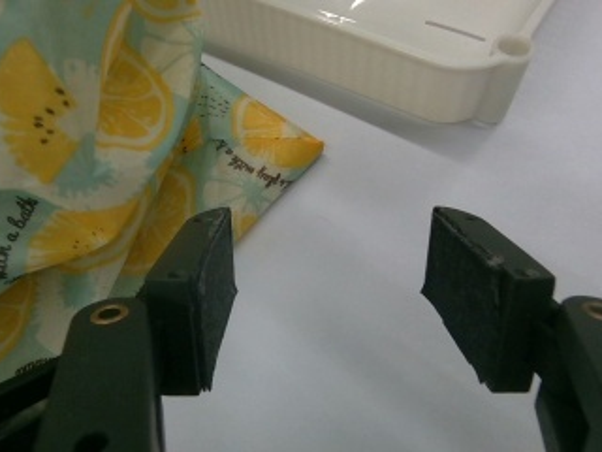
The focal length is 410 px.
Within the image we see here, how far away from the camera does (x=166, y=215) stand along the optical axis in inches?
6.79

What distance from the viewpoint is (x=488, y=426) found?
0.425 ft

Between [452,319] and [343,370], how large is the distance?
63 millimetres

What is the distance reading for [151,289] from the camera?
7.2cm

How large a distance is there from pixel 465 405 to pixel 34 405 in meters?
0.12

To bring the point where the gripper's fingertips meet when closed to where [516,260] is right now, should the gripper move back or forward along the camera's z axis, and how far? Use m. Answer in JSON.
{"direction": "back", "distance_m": 0.036}

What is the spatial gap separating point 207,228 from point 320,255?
0.271 feet

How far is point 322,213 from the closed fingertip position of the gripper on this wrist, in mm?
68

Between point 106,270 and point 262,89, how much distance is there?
13.1 centimetres

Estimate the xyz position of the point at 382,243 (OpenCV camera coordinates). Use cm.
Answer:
(3.4, 0.7, 16.8)

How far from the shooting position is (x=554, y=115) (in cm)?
19.2

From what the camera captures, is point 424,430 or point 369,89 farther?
point 369,89

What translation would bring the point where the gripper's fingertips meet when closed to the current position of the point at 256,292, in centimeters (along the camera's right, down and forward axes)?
(-2.8, 2.0, 5.2)

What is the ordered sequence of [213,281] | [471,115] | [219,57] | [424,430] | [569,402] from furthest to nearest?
[219,57], [471,115], [424,430], [213,281], [569,402]

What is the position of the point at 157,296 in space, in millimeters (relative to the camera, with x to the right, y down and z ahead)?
(-25, 12, 71)

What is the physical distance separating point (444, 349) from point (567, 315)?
0.08 metres

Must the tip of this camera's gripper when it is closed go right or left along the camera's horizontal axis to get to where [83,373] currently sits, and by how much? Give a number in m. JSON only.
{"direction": "left", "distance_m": 0.041}

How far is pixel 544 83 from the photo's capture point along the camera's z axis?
204 mm

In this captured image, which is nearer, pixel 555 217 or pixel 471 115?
pixel 555 217

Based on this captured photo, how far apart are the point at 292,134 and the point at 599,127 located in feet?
0.47

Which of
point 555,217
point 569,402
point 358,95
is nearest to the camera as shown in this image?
point 569,402

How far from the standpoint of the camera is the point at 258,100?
22.2 cm

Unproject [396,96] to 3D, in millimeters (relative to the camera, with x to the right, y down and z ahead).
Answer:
(46, -62, 195)

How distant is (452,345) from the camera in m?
0.14

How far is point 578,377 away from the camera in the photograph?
60 millimetres

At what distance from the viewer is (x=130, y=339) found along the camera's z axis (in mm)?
63

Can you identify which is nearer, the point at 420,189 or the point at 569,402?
the point at 569,402
